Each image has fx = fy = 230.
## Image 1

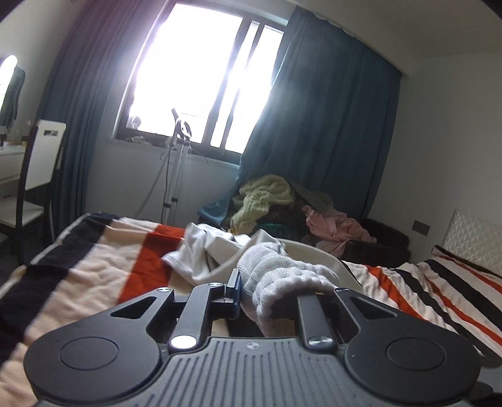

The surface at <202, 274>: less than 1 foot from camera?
no
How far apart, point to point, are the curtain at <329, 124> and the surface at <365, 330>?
The distance is about 6.8 feet.
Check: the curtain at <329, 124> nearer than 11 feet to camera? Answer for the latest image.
yes
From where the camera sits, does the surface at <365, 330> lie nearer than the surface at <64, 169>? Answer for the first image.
yes
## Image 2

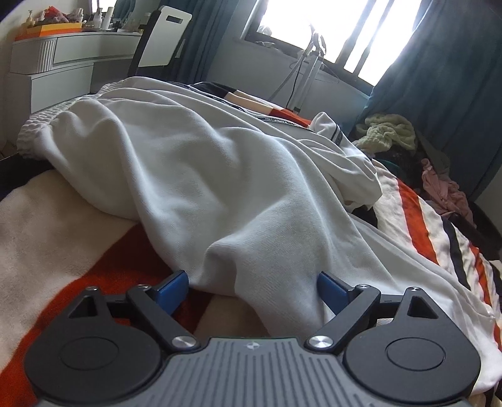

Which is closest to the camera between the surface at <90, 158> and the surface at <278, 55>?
The surface at <90, 158> is closest.
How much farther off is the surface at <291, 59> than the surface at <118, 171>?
4.4 feet behind.
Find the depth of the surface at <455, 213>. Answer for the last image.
It's about 3.2 feet away.
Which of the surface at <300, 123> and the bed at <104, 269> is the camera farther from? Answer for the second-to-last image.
My answer is the surface at <300, 123>.
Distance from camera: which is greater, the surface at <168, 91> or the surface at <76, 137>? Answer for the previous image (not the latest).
That would be the surface at <168, 91>.
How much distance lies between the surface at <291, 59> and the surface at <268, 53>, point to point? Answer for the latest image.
0.7 feet or so.
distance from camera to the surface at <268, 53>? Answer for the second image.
5.0 feet or so.
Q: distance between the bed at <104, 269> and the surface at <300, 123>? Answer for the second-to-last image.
~5.8 feet
